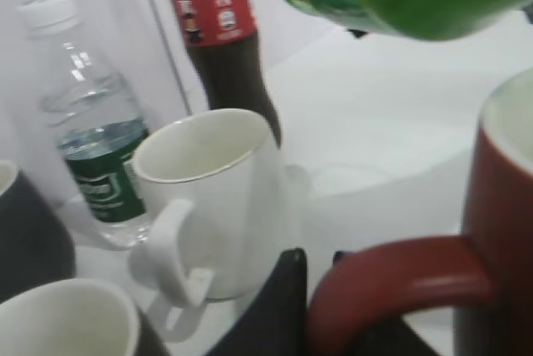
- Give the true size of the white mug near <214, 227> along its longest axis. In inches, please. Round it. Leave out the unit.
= 5
